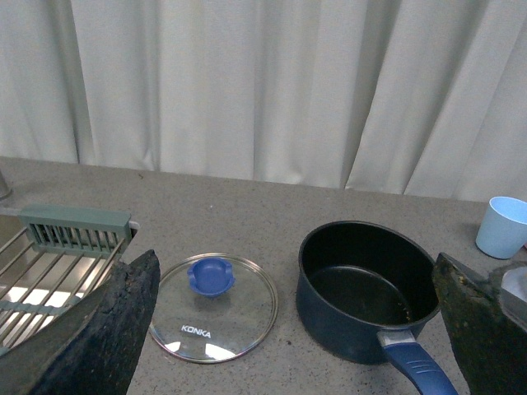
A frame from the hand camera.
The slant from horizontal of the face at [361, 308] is 3°.
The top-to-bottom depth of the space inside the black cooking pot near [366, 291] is 0.08 metres.
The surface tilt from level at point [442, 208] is 0°.
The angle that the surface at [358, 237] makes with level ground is 89°.
